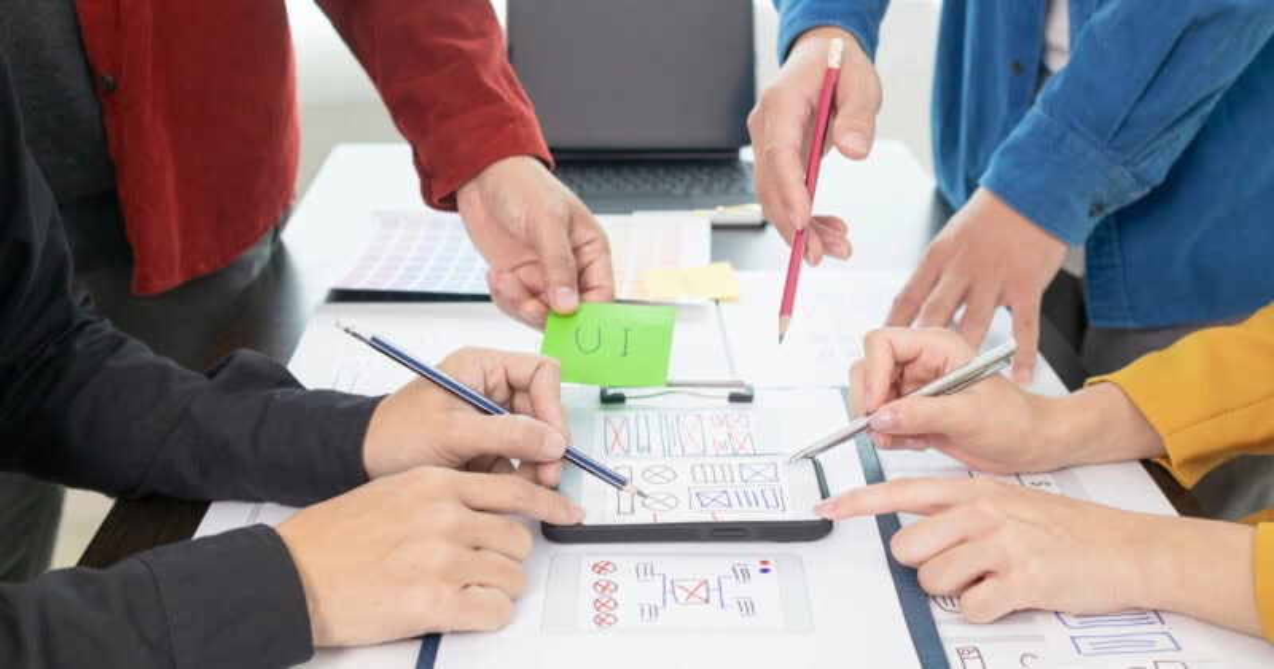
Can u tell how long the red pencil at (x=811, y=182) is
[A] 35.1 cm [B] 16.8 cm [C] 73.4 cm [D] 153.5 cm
B

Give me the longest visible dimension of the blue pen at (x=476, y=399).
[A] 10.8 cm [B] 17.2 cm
B

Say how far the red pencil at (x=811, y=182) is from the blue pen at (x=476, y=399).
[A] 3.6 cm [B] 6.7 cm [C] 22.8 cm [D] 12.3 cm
C

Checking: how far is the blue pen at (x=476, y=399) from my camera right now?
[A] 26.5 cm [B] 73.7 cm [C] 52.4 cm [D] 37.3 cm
B

